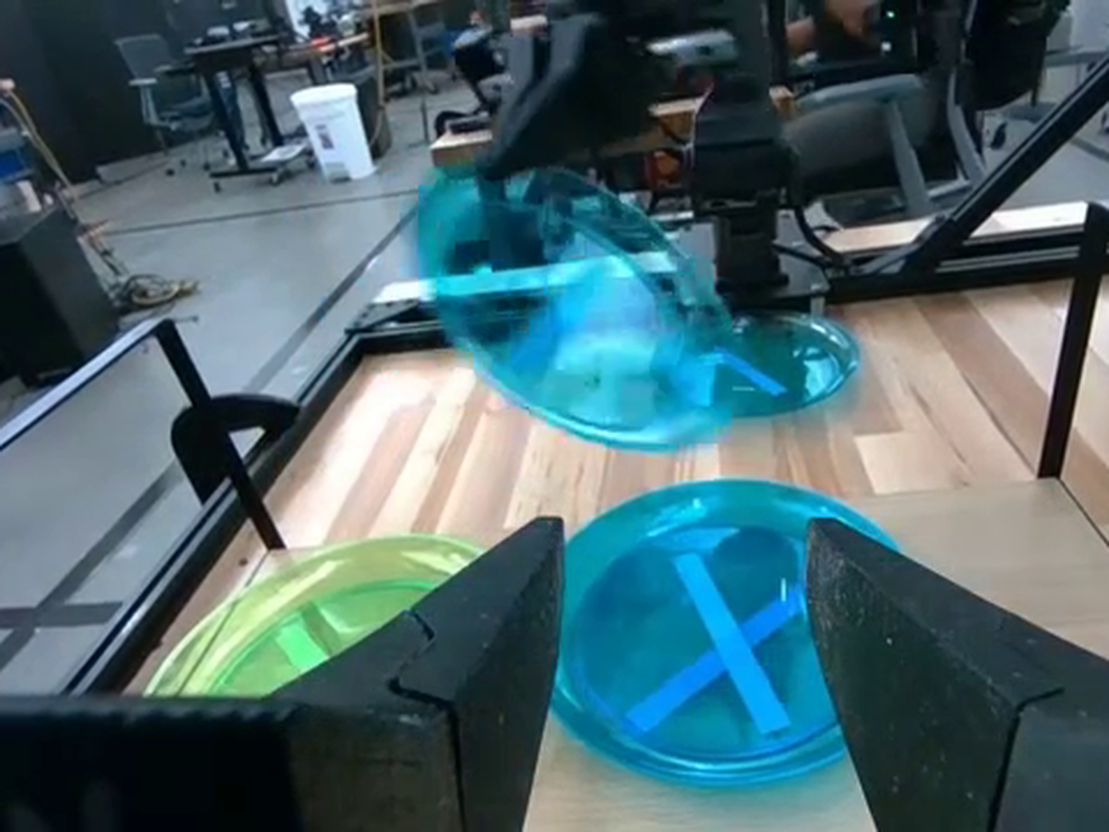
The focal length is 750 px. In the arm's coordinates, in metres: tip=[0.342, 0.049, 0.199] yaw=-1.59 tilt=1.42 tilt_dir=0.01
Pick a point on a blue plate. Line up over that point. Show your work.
Blue plate: at (691, 689)
Spot straight below the gripper: below the image
Gap right in the image ≈ -0.011 m
Gap up in the image ≈ 0.116 m
Image right, in the arm's axes = (cos(yaw), sin(yaw)) = (cos(-1.59), sin(-1.59)) = (-0.019, -1.000)
Image up, in the arm's axes = (-sin(yaw), cos(yaw)) = (1.000, -0.019)
Move = gap right · image right + gap up · image up = -0.011 · (-0.019, -1.000) + 0.116 · (1.000, -0.019) = (0.116, 0.009) m
Goal = tip + move = (0.342, 0.049) + (0.116, 0.009) = (0.458, 0.058) m
Length of the move = √(0.116² + 0.009²) = 0.116 m
Lined up before the move (within 0.02 m)? 0.116 ≥ 0.02, so no
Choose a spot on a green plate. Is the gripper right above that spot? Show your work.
Green plate: at (294, 620)
Spot straight below the gripper: below the image
Gap right in the image ≈ -0.194 m
Gap up in the image ≈ 0.175 m
Image right, in the arm's axes = (cos(yaw), sin(yaw)) = (cos(-1.59), sin(-1.59)) = (-0.019, -1.000)
Image up, in the arm's axes = (-sin(yaw), cos(yaw)) = (1.000, -0.019)
Move = gap right · image right + gap up · image up = -0.194 · (-0.019, -1.000) + 0.175 · (1.000, -0.019) = (0.179, 0.191) m
Goal = tip + move = (0.342, 0.049) + (0.179, 0.191) = (0.521, 0.240) m
Length of the move = √(0.179² + 0.191²) = 0.262 m
Lined up (within 0.02 m)? 0.262 ≥ 0.02, so no
